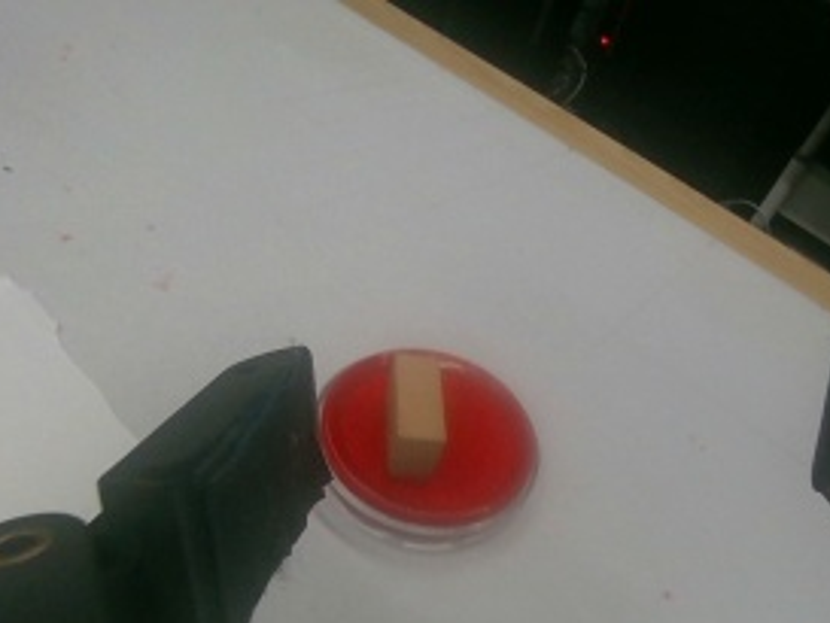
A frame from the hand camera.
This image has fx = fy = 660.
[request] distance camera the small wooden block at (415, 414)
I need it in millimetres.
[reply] 202
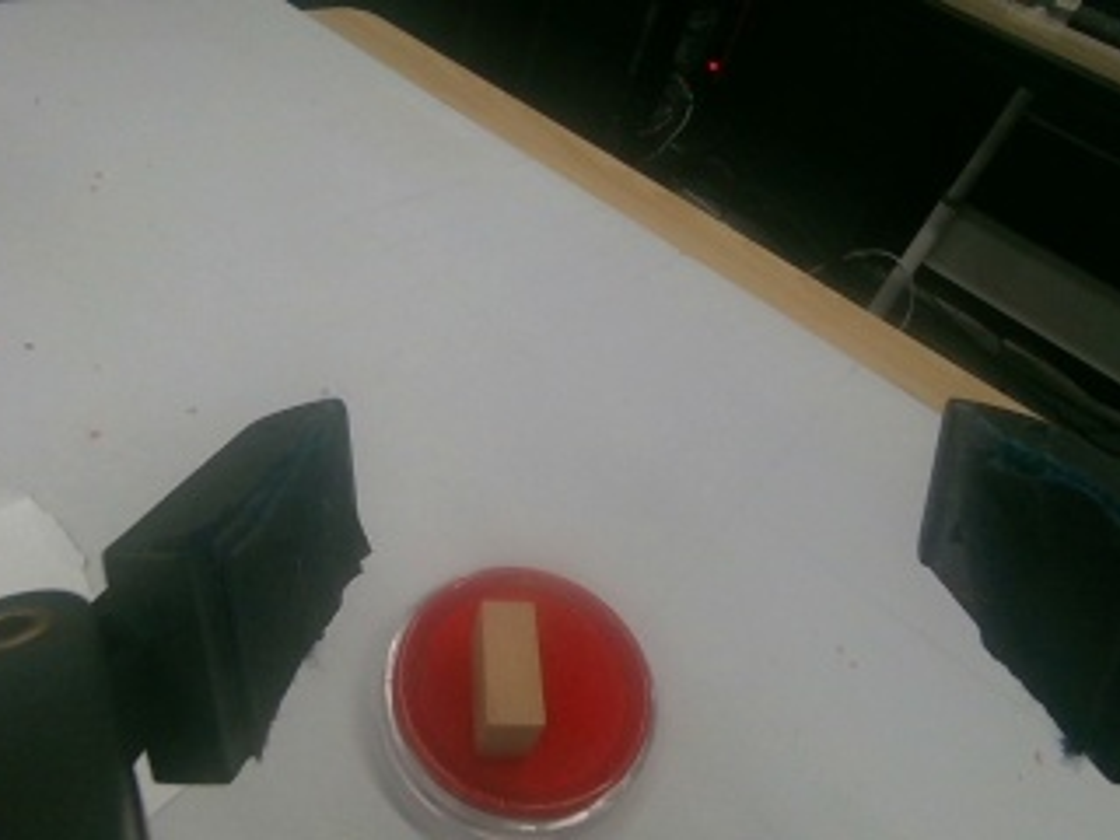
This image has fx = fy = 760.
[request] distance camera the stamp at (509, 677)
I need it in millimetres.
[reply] 192
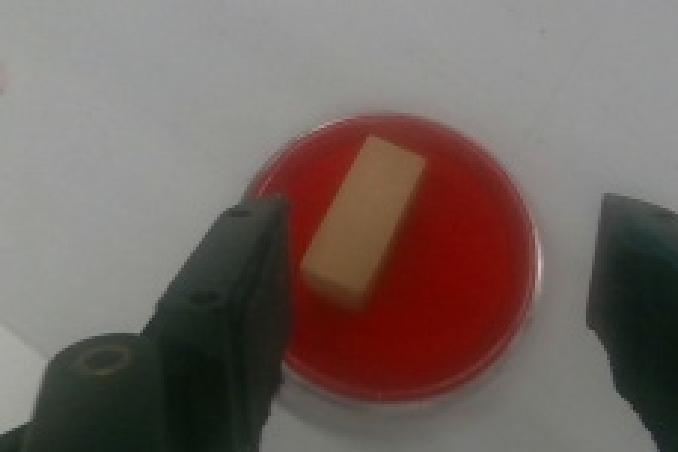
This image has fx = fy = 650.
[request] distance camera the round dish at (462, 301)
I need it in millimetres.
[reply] 161
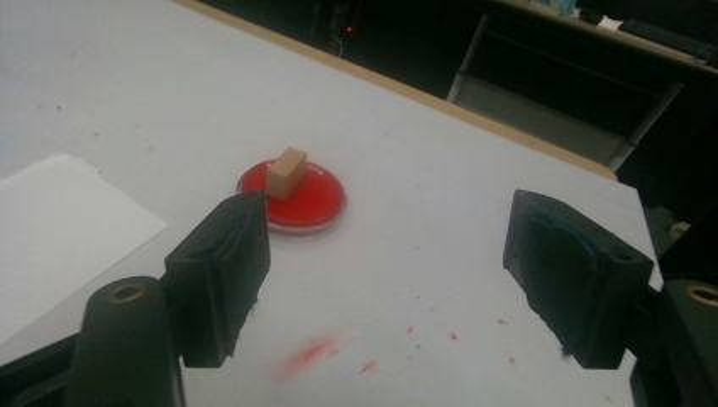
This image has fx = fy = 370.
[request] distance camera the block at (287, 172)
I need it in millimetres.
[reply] 245
